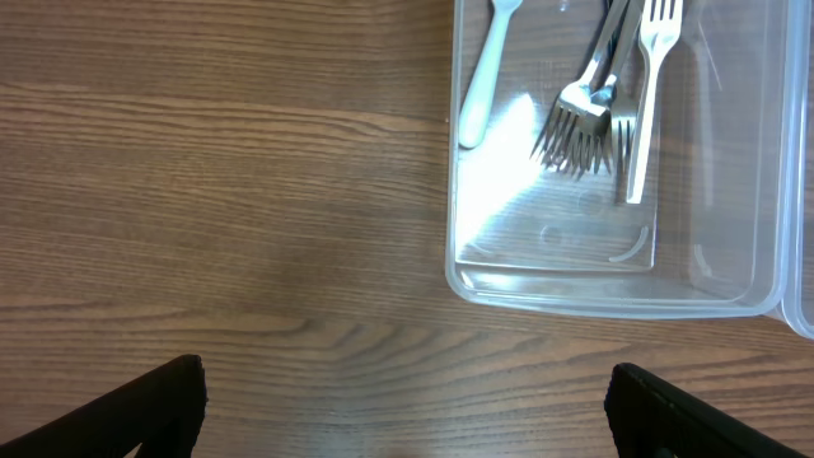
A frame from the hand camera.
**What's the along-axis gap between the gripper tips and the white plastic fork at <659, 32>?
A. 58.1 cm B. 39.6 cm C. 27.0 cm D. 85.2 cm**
C

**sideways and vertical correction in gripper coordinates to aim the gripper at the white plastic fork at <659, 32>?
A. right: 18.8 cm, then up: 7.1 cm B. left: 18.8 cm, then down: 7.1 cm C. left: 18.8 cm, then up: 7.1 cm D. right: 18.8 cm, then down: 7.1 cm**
A

